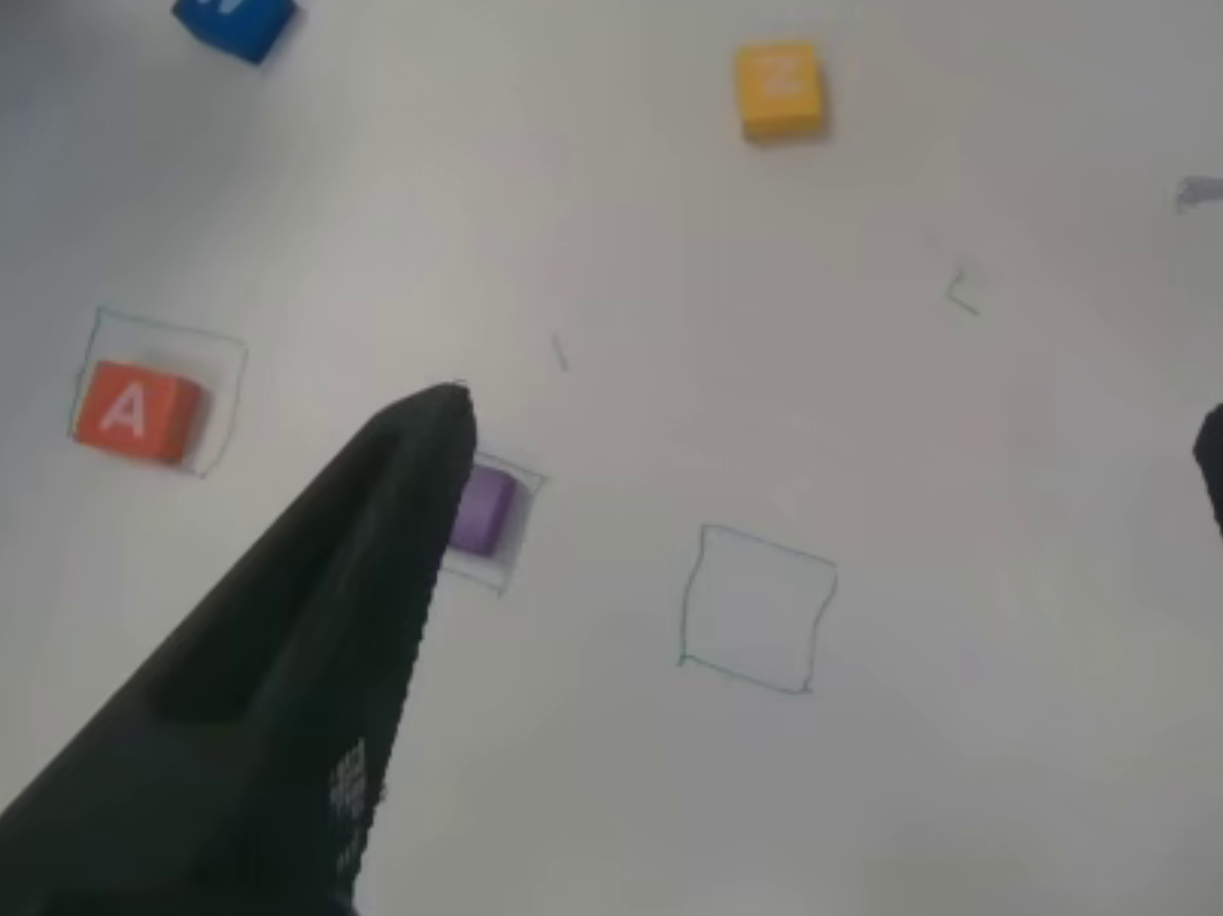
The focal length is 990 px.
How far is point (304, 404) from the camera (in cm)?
35.0
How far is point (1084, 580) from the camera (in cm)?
35.0
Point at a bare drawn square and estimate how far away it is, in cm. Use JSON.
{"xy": [760, 589], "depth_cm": 34.6}
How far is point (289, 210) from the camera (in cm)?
36.1
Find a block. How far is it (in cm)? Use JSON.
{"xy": [235, 7], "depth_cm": 35.6}
